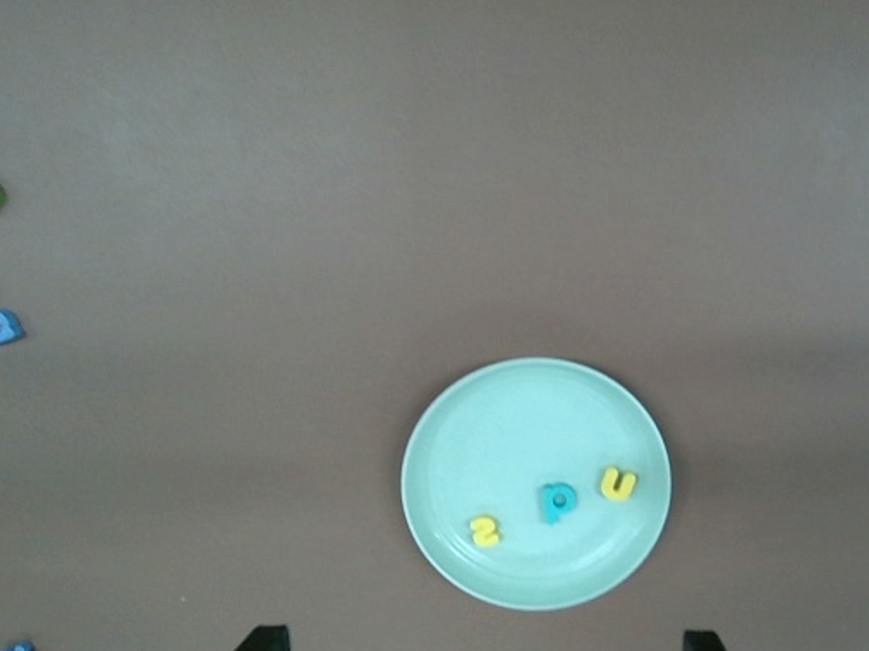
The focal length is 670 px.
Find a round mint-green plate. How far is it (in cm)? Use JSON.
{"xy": [519, 426], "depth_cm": 49.7}
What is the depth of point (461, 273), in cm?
47.3
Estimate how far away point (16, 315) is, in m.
0.480
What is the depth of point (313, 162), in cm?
45.3
